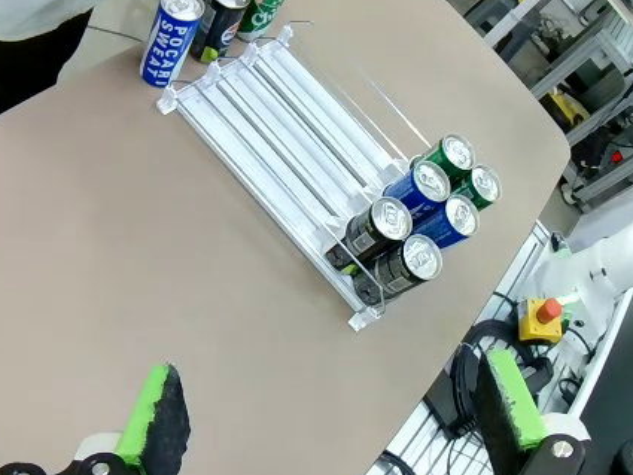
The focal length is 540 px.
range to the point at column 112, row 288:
0.544 m.
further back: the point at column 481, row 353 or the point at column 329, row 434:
The point at column 481, row 353.
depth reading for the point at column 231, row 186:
0.651 m.
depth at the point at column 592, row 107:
2.439 m.
